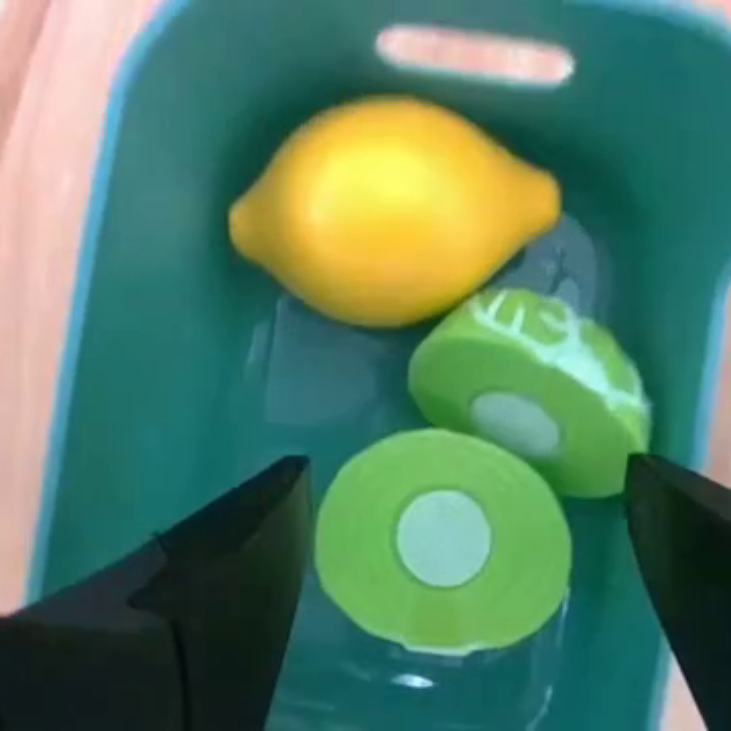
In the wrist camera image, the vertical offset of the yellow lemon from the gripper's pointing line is 0.046 m up.
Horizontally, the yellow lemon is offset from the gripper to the left.
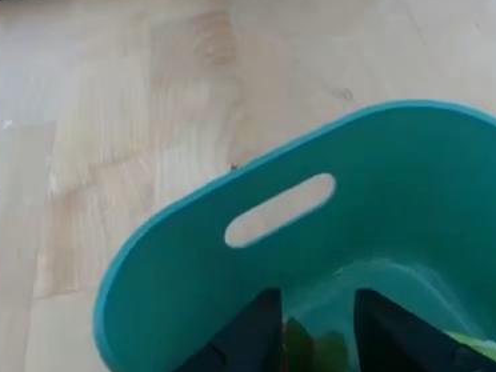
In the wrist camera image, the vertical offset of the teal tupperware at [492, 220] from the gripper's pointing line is 0.021 m up.
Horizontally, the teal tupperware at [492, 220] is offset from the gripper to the right.
